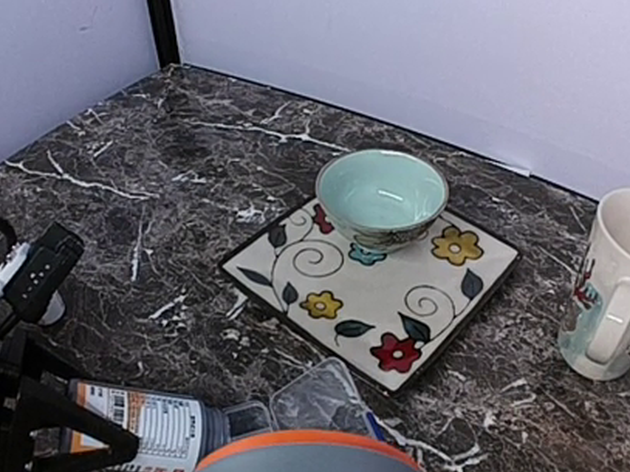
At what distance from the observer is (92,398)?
0.280 meters

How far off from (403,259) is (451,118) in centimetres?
26.1

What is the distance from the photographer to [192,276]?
1.634 ft

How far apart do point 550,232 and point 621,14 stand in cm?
24.7

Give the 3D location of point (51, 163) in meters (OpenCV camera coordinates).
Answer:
(-0.363, -0.102, 0.667)

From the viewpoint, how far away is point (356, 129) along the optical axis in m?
0.688

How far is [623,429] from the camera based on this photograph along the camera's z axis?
1.164ft

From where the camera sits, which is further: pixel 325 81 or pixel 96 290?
pixel 325 81

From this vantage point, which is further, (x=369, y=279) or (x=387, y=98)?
(x=387, y=98)

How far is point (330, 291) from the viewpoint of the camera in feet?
1.528

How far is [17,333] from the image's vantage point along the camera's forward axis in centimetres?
29.3

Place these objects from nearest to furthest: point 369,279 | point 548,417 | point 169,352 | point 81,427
1. point 81,427
2. point 548,417
3. point 169,352
4. point 369,279

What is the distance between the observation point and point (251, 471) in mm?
82

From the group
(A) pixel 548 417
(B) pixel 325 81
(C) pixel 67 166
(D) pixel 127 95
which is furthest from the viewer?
(D) pixel 127 95

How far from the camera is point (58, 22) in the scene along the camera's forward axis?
0.723 metres

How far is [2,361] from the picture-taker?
0.823ft

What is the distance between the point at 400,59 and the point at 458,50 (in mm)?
86

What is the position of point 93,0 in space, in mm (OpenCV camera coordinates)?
(-360, -387, 760)

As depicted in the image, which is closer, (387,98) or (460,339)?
(460,339)

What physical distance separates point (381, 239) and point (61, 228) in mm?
264

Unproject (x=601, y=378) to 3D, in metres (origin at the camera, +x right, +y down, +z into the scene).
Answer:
(0.239, 0.117, 0.387)

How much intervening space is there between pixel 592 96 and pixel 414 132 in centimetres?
23.9

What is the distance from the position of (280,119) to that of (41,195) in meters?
0.336
